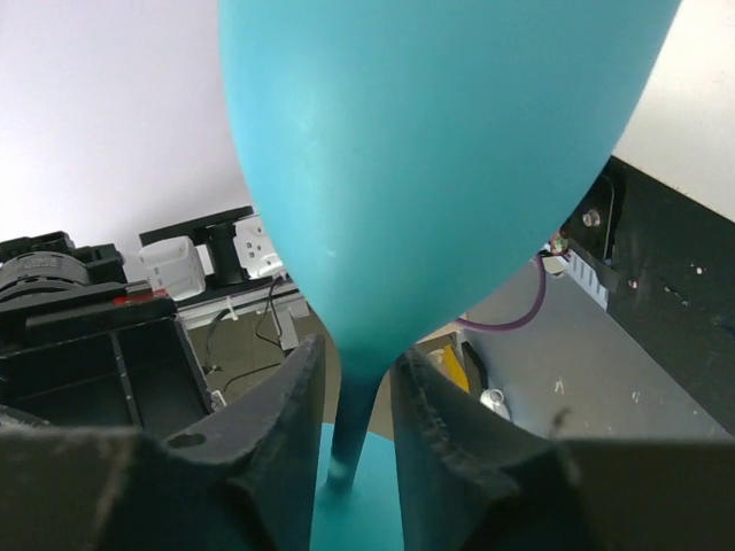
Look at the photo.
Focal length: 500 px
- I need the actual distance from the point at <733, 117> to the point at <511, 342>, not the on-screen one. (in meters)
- ~0.435 meters
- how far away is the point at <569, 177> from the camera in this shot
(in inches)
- ~3.7 inches
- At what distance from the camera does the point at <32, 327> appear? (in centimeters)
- ~17.1 centimeters
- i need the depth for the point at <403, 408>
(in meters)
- ~0.107 meters
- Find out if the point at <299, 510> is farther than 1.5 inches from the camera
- yes
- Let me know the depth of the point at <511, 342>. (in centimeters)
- ~64.5 centimeters
